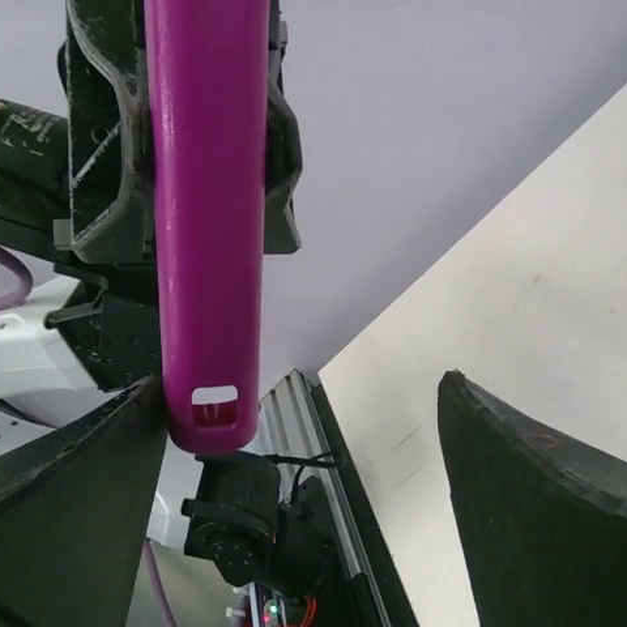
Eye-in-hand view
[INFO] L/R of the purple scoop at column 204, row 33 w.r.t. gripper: left
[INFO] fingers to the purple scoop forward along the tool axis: 28 mm
